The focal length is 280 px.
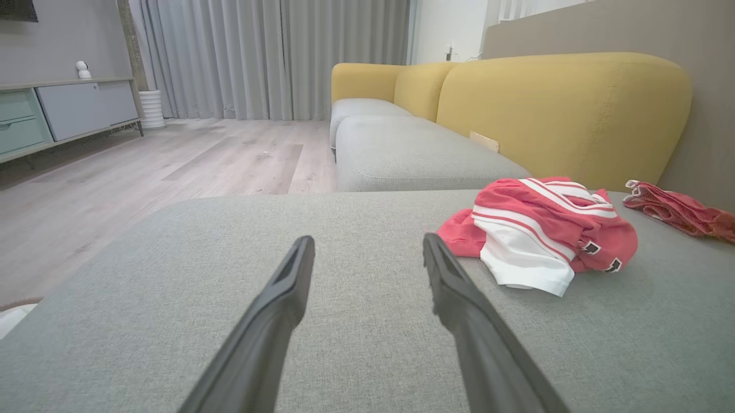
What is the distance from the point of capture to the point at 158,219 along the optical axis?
41.9cm

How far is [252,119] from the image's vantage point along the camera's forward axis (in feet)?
11.980

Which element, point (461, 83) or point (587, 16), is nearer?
point (587, 16)

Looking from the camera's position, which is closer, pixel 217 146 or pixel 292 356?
pixel 292 356

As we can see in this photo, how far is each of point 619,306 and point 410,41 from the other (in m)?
3.815

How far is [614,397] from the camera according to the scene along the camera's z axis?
8.27 inches

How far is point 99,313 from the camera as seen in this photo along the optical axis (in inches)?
10.04

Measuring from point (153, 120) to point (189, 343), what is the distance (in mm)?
3492

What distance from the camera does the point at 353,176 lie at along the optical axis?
801 millimetres

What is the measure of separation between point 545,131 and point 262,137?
96.84 inches

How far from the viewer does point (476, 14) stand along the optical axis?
1.828 metres

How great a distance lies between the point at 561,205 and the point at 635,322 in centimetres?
13.5

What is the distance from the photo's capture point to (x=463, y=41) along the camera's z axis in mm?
2026

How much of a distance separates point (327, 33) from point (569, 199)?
12.611 ft

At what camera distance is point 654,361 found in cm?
23.4

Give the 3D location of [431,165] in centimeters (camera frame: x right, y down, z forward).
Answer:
(18.1, -15.2, 79.7)

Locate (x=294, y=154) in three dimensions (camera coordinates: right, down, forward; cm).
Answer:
(-57.2, -50.9, 219.6)

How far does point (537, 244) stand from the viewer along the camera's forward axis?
29.4cm

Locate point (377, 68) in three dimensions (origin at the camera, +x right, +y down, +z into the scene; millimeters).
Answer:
(98, -1501, 2774)

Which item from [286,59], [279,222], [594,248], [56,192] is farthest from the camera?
[286,59]

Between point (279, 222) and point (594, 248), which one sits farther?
point (279, 222)

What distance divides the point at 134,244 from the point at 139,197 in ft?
4.312

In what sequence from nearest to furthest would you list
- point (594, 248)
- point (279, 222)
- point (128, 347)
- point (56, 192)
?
1. point (128, 347)
2. point (594, 248)
3. point (279, 222)
4. point (56, 192)
